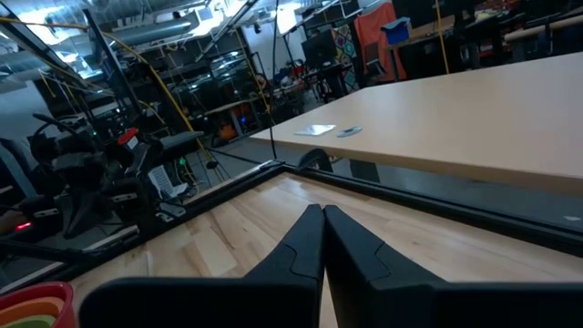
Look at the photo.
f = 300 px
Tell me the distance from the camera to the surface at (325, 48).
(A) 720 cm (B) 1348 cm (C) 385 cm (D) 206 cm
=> (C)
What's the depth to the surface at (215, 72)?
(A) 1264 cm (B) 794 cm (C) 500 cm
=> (C)
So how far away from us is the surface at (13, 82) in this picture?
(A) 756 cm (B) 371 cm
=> (B)
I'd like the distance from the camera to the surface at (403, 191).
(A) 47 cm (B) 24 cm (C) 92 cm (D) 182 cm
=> (A)
